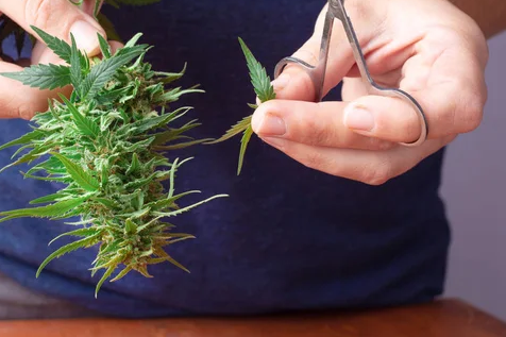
How far is the cannabis stem @ [108, 156] from where the picture was taken, in centimetres? Digits only.
47
Before I do anything, I need to know how wide the cannabis stem @ [108, 156] is. [centimetres] Digits only.
8
